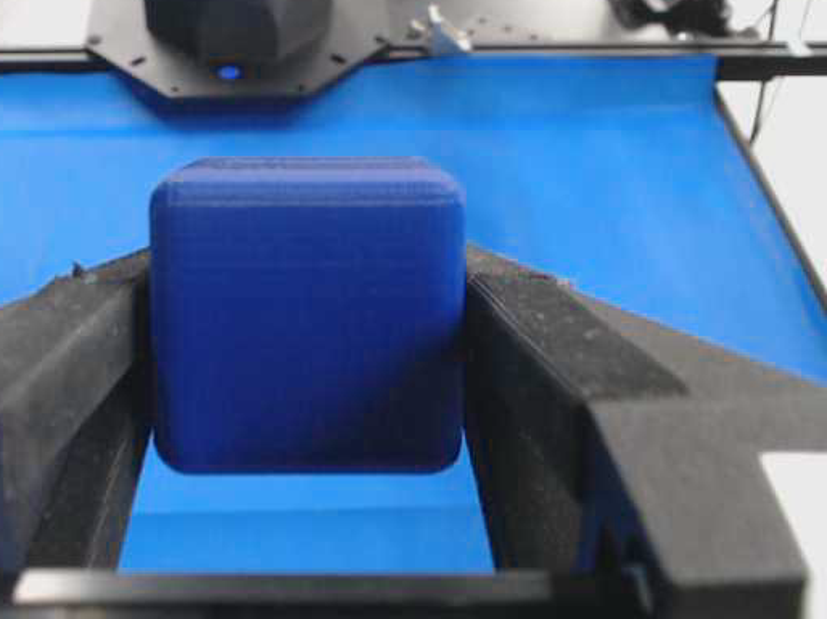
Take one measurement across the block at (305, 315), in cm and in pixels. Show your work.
Real size ~ 4.6 cm
Endpoints: (150, 315), (462, 315)
Apparent size = 462 - 150 = 312 px
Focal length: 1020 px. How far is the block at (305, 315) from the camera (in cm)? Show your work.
Distance = focal length * real size / apparent size = 1020 * 4.6 / 312 = 15.0 cm
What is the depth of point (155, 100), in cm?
62.5
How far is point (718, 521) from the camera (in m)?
0.08
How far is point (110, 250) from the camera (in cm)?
54.7
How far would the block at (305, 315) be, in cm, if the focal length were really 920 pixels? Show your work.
Distance = focal length * real size / apparent size = 920 * 4.6 / 312 = 13.6 cm
